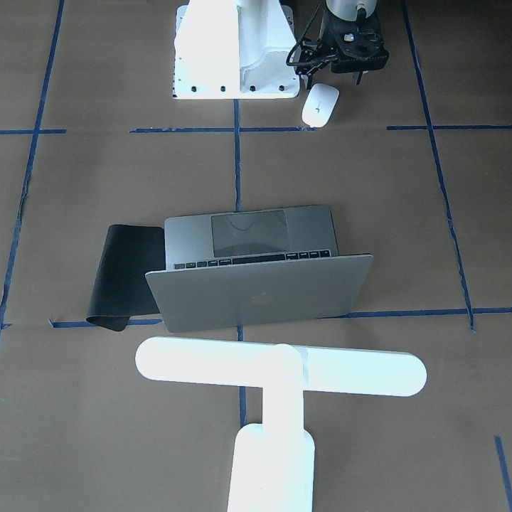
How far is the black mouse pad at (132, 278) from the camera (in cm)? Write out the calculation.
Physical size: about 19.9 cm
Opposite edges: (118, 332), (145, 225)
Apparent size = sqrt((145 - 118)^2 + (332 - 225)^2) = 110 px
Focal length: about 490 px
Distance from the camera = focal length * physical size / apparent size = 490 * 19.9 / 110 = 88.6 cm
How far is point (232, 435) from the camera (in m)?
0.752
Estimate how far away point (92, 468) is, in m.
0.730
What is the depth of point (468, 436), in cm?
76.8
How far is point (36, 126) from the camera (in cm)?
97.8
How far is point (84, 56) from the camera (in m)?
1.065
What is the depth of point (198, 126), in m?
1.000
